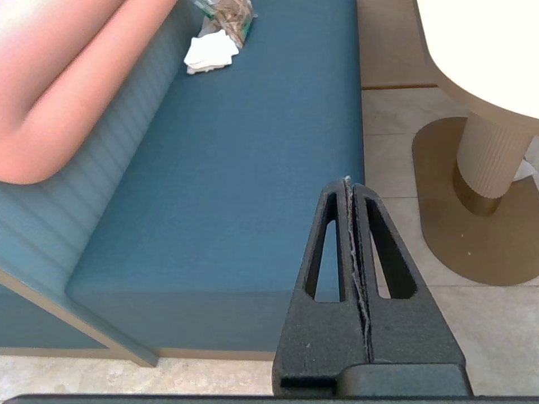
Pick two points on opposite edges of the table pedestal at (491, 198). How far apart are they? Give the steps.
Physical size: about 38.7 cm
Opposite edges: (420, 215), (536, 188)
Apparent size = sqrt((536 - 420)^2 + (215 - 188)^2) = 119 px
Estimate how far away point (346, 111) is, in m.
0.78
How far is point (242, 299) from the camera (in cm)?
56.7
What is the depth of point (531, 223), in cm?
106.5
